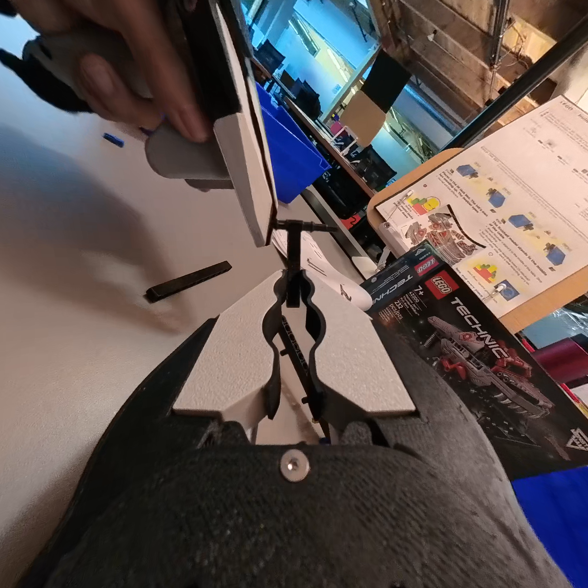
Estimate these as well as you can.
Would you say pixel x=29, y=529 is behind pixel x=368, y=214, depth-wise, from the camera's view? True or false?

False

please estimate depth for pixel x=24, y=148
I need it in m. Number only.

0.169

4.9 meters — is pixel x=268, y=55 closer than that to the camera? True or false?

True

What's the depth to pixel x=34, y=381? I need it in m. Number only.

0.105

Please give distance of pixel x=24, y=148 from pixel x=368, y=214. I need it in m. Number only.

0.468

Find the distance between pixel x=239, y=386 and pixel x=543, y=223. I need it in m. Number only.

0.586

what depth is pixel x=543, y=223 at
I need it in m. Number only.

0.423

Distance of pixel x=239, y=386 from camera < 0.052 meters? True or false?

False

